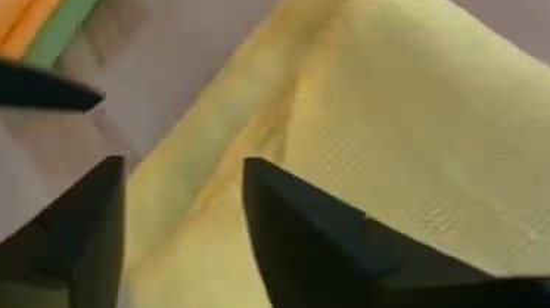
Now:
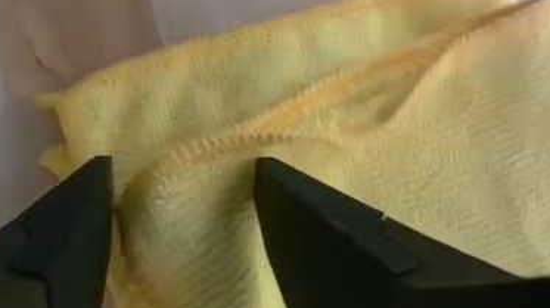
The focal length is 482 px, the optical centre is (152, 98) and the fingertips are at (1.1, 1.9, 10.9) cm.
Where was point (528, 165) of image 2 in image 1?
[430, 133]
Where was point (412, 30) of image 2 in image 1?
[300, 40]
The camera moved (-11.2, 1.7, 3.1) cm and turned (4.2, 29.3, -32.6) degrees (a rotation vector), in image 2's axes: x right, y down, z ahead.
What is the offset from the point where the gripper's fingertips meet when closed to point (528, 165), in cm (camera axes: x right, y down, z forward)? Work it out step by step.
Same point in image 1: (430, 133)
Lens distortion: small
Without the rotation = (430, 133) rotated by (-4.2, -29.3, 32.6) degrees = (108, 226)
Shift in x = 108 - 528 = -420 px
Pixels from centre = 108 - 152 = -44 px
Depth = (focal length * move right - pixels from centre * move ahead) / shift = (482 * (-11.2) - (-44) * 3.1) / (-420) = (-5398.4 - (-136.4)) / (-420) = -5262 / (-420) = 12.5 cm
Right of the camera ~ 9.9 cm
Down from the camera ~ 1.8 cm
Offset = (right, down, depth) - fingertips = (9.9, 1.8, 12.5) - (1.1, 1.9, 10.9) = (8.8, -0.1, 1.6) cm
Between the fingers? no
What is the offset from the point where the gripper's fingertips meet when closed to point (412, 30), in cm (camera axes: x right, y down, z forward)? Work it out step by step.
Same point in image 1: (300, 40)
Lens distortion: small
Without the rotation = (300, 40) rotated by (-4.2, -29.3, 32.6) degrees = (58, 93)
Shift in x = 58 - 412 = -354 px
Pixels from centre = 58 - 152 = -94 px
Depth = (focal length * move right - pixels from centre * move ahead) / shift = (482 * (-11.2) - (-94) * 3.1) / (-354) = (-5398.4 - (-291.4)) / (-354) = -5107 / (-354) = 14.4 cm
Right of the camera = (x - centre x) * depth / focal length = (412 - 152) * 14.4 / 482 = 7.8 cm
Down from the camera = (y - centre y) * depth / focal length = (30 - 98) * 14.4 / 482 = -2.0 cm
Offset = (right, down, depth) - fingertips = (7.8, -2.0, 14.4) - (1.1, 1.9, 10.9) = (6.7, -3.9, 3.5) cm
Between the fingers? no
